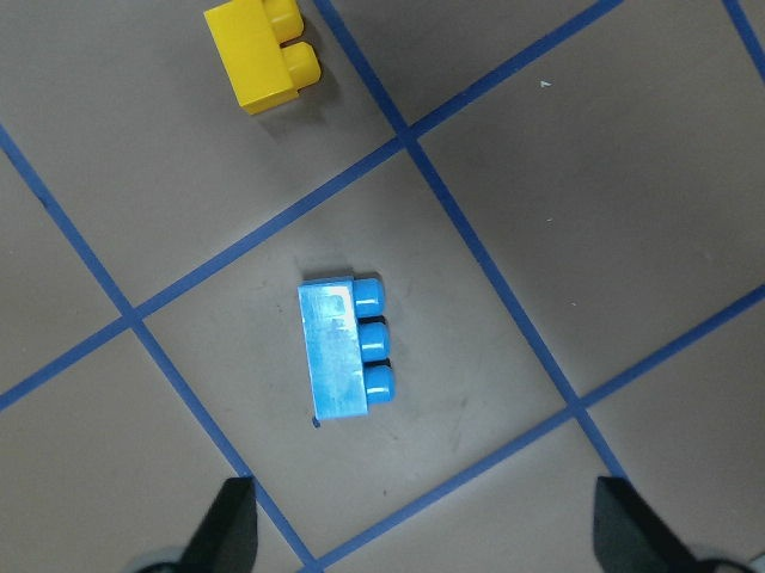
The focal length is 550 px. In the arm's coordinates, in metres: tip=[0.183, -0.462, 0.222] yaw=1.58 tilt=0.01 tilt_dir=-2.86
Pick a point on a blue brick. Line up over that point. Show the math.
Blue brick: at (346, 365)
Spot straight below the gripper: (406, 332)
Offset right in the picture: about -0.043 m
Offset up in the picture: about -0.017 m
Picture right, in the arm's axes = (cos(yaw), sin(yaw)) = (cos(1.58), sin(1.58)) = (-0.009, 1.000)
Picture up, in the arm's axes = (-sin(yaw), cos(yaw)) = (-1.000, -0.009)
Move = offset right * picture right + offset up * picture up = -0.043 * (-0.009, 1.000) + (-0.017) * (-1.000, -0.009) = (0.017, -0.043) m
New position = tip + move = (0.183, -0.462) + (0.017, -0.043) = (0.200, -0.505) m
Distance to move = sqrt(0.017^2 + (-0.043)^2) = 0.046 m
Lined up before moving (within 0.02 m)? 0.046 >= 0.02, so no
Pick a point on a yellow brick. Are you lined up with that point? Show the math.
Yellow brick: at (258, 54)
Spot straight below the gripper: (406, 332)
Offset right in the picture: about -0.092 m
Offset up in the picture: about 0.189 m
Picture right, in the arm's axes = (cos(yaw), sin(yaw)) = (cos(1.58), sin(1.58)) = (-0.009, 1.000)
Picture up, in the arm's axes = (-sin(yaw), cos(yaw)) = (-1.000, -0.009)
Move = offset right * picture right + offset up * picture up = -0.092 * (-0.009, 1.000) + 0.189 * (-1.000, -0.009) = (-0.188, -0.094) m
New position = tip + move = (0.183, -0.462) + (-0.188, -0.094) = (-0.005, -0.556) m
Distance to move = sqrt((-0.188)^2 + (-0.094)^2) = 0.210 m
Lined up (within 0.02 m)? 0.210 >= 0.02, so no
